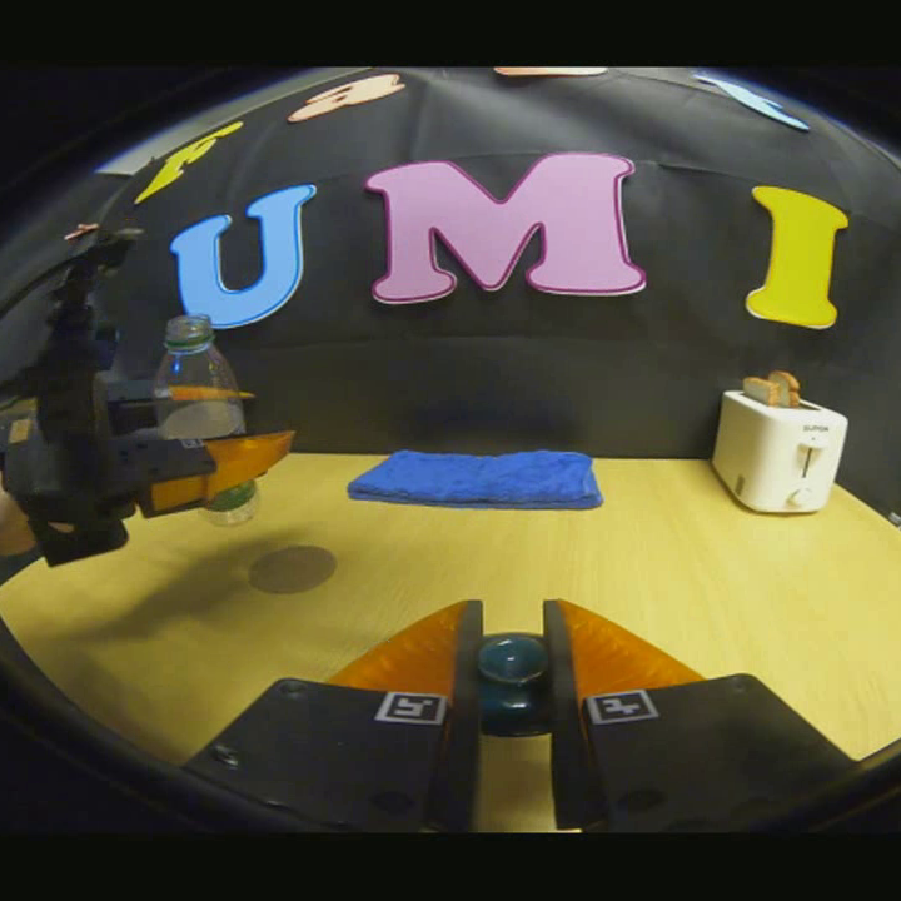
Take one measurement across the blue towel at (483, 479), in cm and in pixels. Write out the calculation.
True size ≈ 35.8 cm
Edges: (356, 479), (595, 479)
Apparent size = 595 − 356 = 239 px
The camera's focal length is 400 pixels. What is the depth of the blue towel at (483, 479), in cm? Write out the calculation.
Distance from the camera = focal length × true size ÷ apparent size = 400 × 35.8 ÷ 239 = 59.9 cm
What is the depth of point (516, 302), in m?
0.55
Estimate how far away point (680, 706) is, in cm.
6.3
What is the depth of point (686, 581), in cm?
35.1
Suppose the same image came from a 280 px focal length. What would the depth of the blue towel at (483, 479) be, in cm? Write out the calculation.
Distance from the camera = focal length × true size ÷ apparent size = 280 × 35.8 ÷ 239 = 41.9 cm
